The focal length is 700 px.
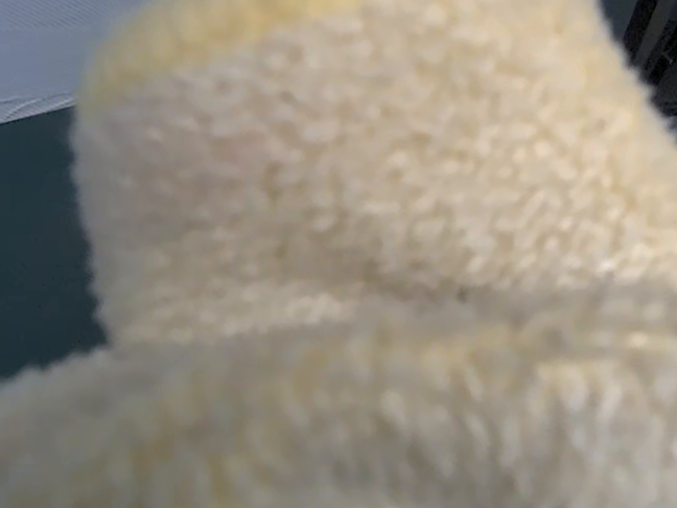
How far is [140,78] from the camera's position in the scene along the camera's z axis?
0.224 feet

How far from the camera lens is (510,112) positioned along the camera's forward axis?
0.205 feet

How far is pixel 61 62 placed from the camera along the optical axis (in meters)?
0.538

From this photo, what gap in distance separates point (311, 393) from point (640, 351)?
0.98 inches

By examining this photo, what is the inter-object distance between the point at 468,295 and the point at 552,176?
0.012m

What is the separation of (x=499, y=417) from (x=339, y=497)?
1.4 cm

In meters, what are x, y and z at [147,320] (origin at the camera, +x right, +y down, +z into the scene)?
(-0.017, 0.006, 0.072)

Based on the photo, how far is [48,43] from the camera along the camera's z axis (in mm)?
529

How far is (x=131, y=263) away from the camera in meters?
0.072

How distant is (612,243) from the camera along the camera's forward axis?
0.198 feet

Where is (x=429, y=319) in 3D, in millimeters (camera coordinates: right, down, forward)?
(8, 5, 56)

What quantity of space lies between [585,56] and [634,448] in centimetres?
3.4

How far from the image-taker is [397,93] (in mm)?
63

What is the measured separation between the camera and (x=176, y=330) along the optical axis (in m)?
0.070

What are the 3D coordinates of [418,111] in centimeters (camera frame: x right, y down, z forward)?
(0.7, -1.1, 6.3)

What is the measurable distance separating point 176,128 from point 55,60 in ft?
1.672

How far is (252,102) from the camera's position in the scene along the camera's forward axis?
65 millimetres
